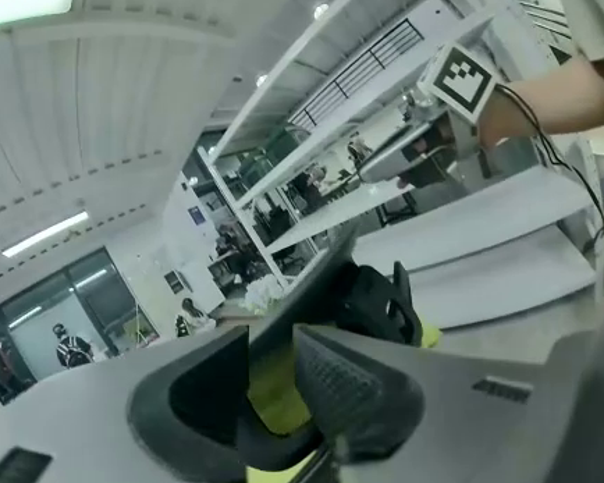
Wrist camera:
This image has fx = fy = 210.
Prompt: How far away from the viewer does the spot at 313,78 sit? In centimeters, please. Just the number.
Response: 124.9

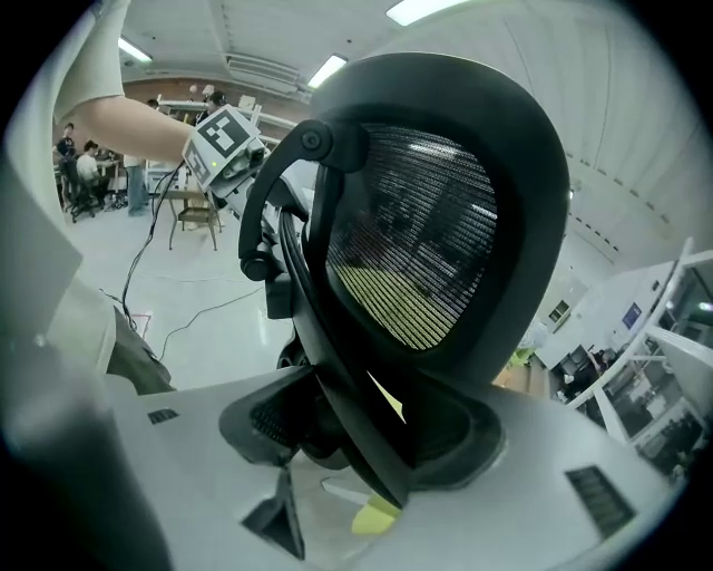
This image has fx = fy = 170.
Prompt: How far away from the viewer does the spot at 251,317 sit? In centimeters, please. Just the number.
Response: 121.5

